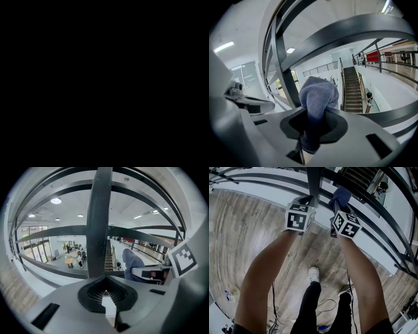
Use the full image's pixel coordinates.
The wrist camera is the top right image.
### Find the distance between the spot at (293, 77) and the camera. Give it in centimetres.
~757.3 cm

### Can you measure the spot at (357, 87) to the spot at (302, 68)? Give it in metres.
~8.194 m

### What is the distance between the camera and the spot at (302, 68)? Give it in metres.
~8.541 m

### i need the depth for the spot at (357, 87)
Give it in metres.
~2.998 m

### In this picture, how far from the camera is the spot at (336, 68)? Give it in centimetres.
~564.3 cm

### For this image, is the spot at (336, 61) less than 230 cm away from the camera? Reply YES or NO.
NO

